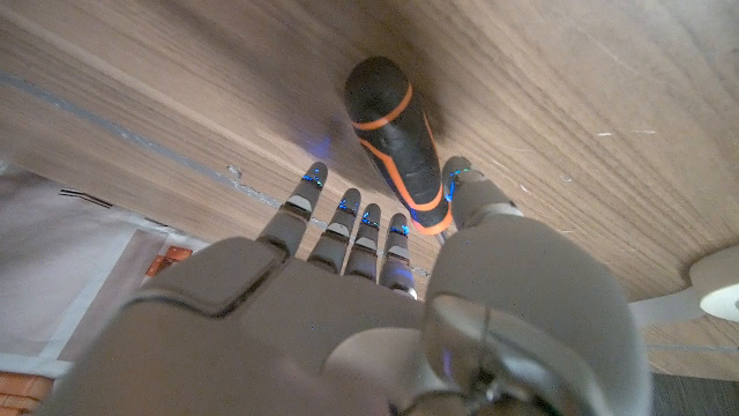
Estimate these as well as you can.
### What's the distance from my viewpoint to pixel [238, 165] (inches)? Answer in a sentence.
It's 9.4 inches away.

### Need depth of pixel [559, 121] from the camera. Give it in inches. Tell me briefly.
Depth: 5.3 inches.

### How much more distant than pixel [667, 207] is pixel [82, 268] (inches)? Tell me briefly.
Approximately 8.7 inches.

### What is the distance between the camera and pixel [431, 186] (inches)? Answer in a sentence.
I'd say 6.0 inches.

